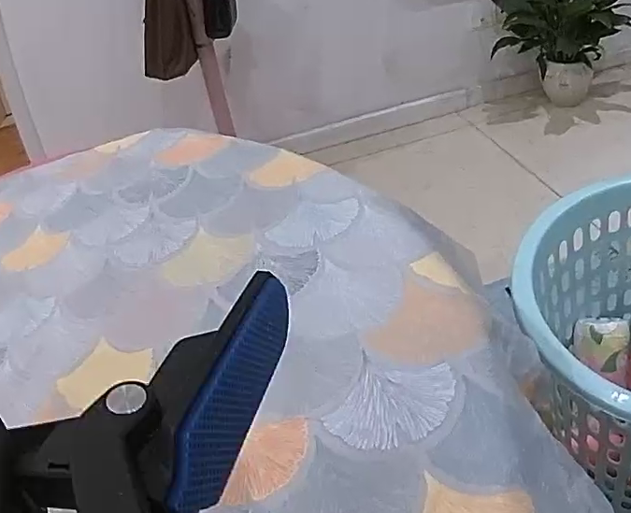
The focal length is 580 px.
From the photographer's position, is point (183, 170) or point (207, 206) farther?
point (183, 170)

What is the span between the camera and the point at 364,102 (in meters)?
1.90

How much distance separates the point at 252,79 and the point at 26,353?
5.295 ft

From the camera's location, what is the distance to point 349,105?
1897 millimetres

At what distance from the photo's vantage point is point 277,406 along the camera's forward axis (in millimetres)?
239

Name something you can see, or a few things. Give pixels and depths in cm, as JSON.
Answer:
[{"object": "round table", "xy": [101, 241], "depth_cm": 36.3}, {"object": "potted plant", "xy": [564, 26], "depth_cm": 163.0}]

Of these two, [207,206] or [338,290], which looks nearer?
[338,290]

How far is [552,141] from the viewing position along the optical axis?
1699 millimetres

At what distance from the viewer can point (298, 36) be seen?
1734 mm

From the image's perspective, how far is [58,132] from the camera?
5.714 ft

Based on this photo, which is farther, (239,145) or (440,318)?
(239,145)

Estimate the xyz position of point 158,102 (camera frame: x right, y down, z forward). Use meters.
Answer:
(-0.519, -0.460, 1.756)

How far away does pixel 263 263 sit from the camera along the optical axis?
1.018 feet

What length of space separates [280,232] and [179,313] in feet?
0.25

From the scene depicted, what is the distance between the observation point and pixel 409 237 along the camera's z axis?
301mm

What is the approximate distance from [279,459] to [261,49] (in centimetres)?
168.4

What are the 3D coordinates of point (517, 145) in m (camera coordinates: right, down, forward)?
(0.637, -0.348, 1.719)

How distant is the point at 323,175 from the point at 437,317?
0.470ft
